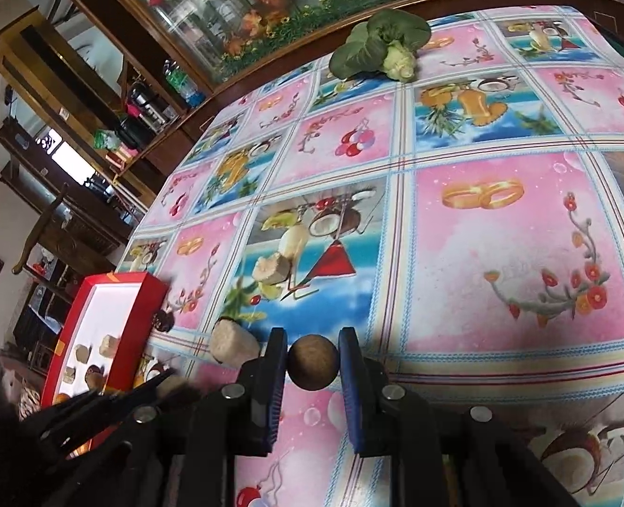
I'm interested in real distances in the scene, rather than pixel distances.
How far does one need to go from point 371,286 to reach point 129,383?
0.244m

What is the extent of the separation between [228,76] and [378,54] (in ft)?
4.138

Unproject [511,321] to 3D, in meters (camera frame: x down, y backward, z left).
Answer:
(0.030, -0.107, -0.091)

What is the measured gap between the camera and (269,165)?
1.033 feet

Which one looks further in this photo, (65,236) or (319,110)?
(65,236)

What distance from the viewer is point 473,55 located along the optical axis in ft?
0.822

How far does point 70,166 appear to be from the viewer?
3.121m

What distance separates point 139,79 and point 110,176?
76.5cm

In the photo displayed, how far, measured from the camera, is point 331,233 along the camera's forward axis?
0.656 feet

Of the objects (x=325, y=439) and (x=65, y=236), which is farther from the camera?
(x=65, y=236)

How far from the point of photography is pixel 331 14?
899mm

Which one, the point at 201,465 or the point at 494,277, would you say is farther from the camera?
the point at 494,277

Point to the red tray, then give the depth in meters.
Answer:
[144, 303], 0.253 meters

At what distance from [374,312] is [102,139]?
212.9 centimetres

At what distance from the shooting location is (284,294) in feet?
0.626

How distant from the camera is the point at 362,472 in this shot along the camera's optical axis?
10.2cm

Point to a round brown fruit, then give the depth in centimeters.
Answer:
(314,364), 10.9 centimeters

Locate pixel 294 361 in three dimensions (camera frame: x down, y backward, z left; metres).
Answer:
(0.043, -0.111, 0.007)

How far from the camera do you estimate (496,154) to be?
0.161 metres
